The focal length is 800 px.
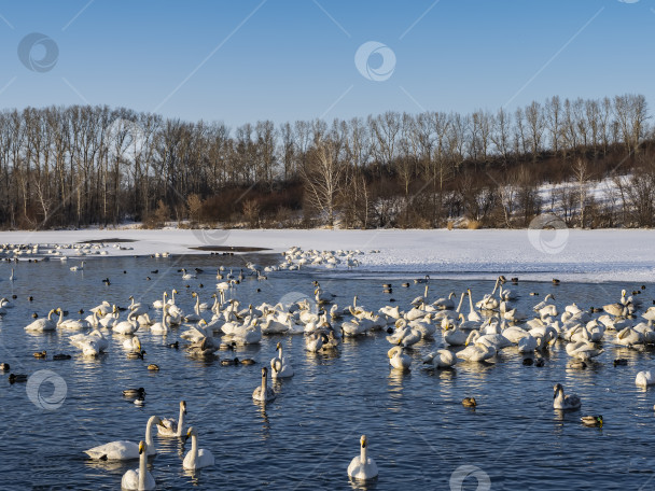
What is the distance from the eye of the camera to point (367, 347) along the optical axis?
748 inches

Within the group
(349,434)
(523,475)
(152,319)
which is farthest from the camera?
(152,319)

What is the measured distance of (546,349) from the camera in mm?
18113

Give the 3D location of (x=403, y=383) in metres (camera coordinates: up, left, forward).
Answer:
(-2.63, -1.44, 15.10)

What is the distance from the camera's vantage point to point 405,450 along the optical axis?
11.2 meters

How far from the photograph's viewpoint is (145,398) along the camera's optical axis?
45.9 ft

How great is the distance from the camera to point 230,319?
70.7 feet

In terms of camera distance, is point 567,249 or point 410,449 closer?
point 410,449

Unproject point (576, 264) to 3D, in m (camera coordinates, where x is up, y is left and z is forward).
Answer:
(-0.93, -12.24, 38.71)

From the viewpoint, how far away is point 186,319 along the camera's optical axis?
23.4m

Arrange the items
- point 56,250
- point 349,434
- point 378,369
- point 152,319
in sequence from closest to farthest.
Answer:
point 349,434 < point 378,369 < point 152,319 < point 56,250

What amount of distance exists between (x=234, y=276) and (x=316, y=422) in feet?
83.5

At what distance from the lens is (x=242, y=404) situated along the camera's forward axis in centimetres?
1368

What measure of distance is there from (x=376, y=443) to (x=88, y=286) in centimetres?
2461

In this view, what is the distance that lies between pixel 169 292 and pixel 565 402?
20677 millimetres

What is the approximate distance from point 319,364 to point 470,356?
320 cm

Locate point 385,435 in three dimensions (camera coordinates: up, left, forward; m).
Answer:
(-2.83, -0.86, 11.85)

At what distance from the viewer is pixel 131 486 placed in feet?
31.7

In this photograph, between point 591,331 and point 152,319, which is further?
point 152,319

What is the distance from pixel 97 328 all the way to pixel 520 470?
521 inches

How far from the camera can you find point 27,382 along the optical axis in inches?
603

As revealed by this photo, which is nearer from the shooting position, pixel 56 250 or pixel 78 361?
pixel 78 361

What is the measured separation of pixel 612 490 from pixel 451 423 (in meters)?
3.22
